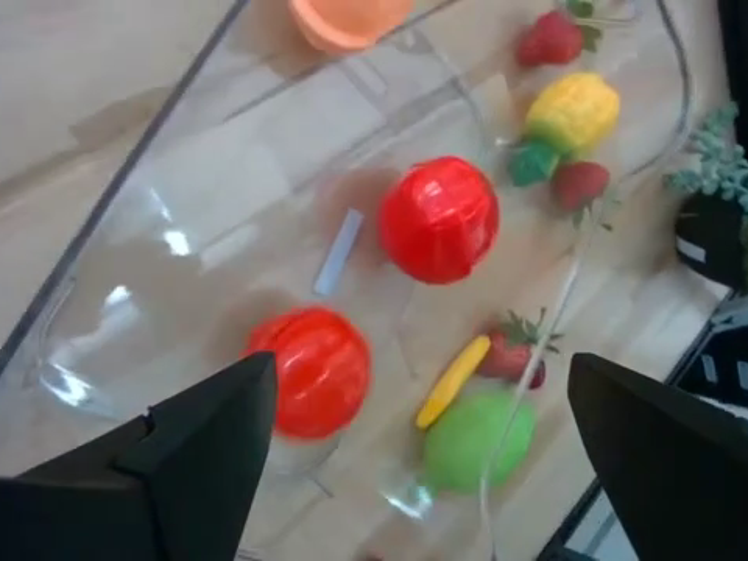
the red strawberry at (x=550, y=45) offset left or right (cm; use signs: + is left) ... -8.8
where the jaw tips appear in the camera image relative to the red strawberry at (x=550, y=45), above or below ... below
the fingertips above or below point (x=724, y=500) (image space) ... above
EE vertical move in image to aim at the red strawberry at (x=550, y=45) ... up
